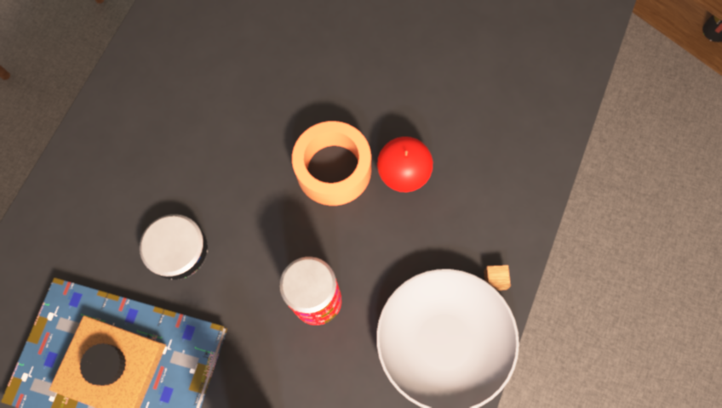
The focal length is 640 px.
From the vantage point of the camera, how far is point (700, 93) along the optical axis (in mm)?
1915

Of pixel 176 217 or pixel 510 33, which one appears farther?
pixel 510 33

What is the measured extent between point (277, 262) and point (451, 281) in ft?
0.783

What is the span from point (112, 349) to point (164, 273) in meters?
0.115

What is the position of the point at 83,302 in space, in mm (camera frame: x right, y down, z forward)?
(-369, 130, 846)

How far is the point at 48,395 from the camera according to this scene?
0.810m

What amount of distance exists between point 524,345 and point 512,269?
91.6cm

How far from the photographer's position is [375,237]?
0.884 metres

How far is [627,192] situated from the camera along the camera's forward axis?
1826 mm

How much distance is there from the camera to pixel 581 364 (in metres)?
1.684

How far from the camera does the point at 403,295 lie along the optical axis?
831mm

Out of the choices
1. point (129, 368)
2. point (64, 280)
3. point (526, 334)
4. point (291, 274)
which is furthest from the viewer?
point (526, 334)

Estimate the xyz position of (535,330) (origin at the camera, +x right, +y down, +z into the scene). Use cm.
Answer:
(46.8, 34.0, 171.4)

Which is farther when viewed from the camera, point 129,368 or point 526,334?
point 526,334

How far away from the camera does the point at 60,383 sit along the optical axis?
2.597 feet

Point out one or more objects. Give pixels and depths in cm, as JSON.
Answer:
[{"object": "cube", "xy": [497, 277], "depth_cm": 83.4}, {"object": "bowl", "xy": [448, 340], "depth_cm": 83.4}]

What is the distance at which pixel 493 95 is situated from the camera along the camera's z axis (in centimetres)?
94.5

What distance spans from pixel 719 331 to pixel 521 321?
1.149m
